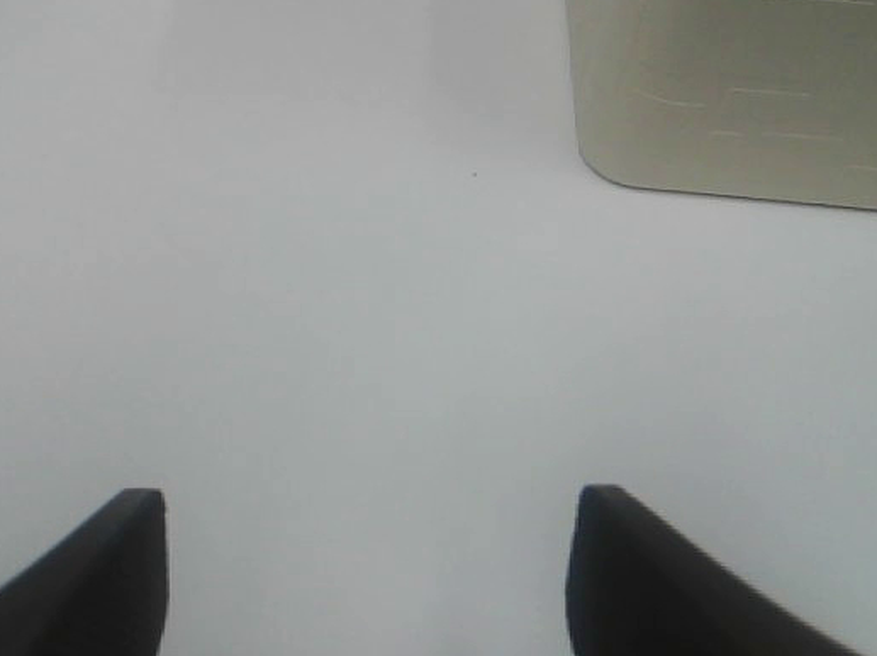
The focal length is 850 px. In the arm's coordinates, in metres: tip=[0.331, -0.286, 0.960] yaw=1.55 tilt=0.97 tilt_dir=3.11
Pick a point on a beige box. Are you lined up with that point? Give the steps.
Beige box: at (742, 70)
Spot straight below the gripper: below the picture
Error right in the picture: about 0.175 m
Error up in the picture: about 0.268 m
Picture right, in the arm's axes = (cos(yaw), sin(yaw)) = (cos(1.55), sin(1.55)) = (0.021, 1.000)
Picture up, in the arm's axes = (-sin(yaw), cos(yaw)) = (-1.000, 0.021)
Move = error right * picture right + error up * picture up = 0.175 * (0.021, 1.000) + 0.268 * (-1.000, 0.021) = (-0.264, 0.181) m
New position = tip + move = (0.331, -0.286) + (-0.264, 0.181) = (0.067, -0.105) m
Length of the move = sqrt((-0.264)^2 + 0.181^2) = 0.320 m
Lined up (within 0.02 m)? 0.320 >= 0.02, so no
